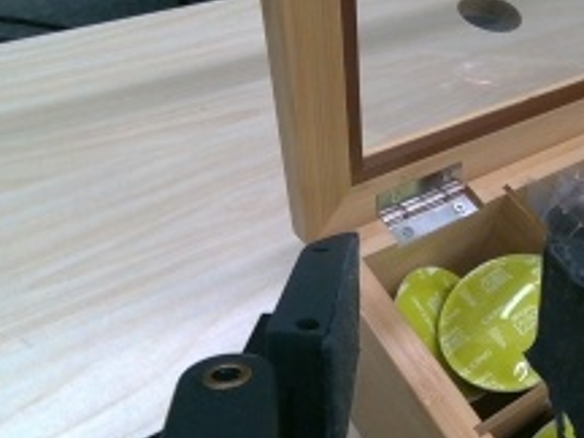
the surface at 501,298 vs the surface at 293,360 depth delta ... 0.121 meters
the surface at 179,328 depth ... 0.263 meters
the surface at 214,231 camera depth ... 0.298 meters
farther-by the surface at 109,50 vs the surface at 374,150 ... 0.182 meters
the surface at 258,139 camera range ... 0.340 meters
